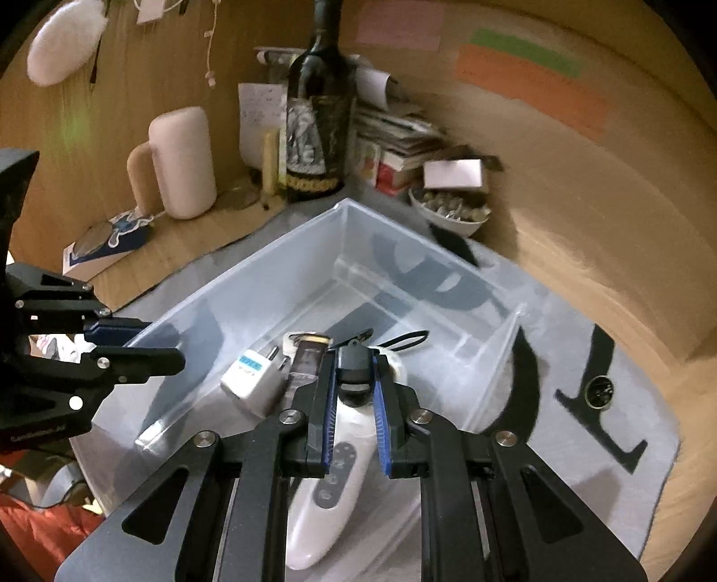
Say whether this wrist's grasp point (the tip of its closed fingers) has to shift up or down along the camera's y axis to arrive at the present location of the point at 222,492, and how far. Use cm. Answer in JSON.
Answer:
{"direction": "down", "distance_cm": 2.0}

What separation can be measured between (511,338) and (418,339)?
0.290ft

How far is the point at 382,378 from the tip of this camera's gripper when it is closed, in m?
0.03

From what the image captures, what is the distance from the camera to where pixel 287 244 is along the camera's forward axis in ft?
0.61

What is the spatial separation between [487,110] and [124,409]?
0.50m

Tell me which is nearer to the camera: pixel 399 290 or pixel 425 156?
pixel 399 290

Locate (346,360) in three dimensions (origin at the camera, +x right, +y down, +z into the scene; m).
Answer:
(-0.002, 0.027, 0.117)

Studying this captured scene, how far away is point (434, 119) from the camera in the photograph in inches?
12.72

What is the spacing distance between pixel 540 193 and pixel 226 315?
0.38 metres

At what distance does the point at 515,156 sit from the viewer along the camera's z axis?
0.28m

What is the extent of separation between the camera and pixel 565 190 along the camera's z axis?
9.77 inches

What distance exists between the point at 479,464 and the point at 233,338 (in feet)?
0.58

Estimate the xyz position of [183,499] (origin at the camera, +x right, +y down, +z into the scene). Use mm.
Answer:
(-40, 48, 43)

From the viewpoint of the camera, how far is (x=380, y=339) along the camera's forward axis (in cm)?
22.2

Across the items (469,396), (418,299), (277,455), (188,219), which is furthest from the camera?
(188,219)

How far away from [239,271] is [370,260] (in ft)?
0.38

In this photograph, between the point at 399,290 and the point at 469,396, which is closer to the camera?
the point at 469,396

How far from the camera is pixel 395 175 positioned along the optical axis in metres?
0.31

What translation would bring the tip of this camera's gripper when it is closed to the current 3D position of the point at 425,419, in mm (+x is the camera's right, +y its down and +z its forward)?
(22, 2, -51)

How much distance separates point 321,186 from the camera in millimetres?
299

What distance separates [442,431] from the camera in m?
0.07

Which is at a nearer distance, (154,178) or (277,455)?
(277,455)

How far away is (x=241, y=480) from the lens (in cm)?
5.4

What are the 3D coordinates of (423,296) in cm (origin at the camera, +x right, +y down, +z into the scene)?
(6.0, -0.1, 22.2)

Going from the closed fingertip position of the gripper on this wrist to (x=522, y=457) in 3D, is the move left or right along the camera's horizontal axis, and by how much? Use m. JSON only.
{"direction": "right", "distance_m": 0.047}

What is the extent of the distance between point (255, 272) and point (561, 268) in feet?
1.24

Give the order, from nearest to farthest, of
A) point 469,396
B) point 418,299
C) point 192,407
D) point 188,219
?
point 192,407, point 469,396, point 418,299, point 188,219
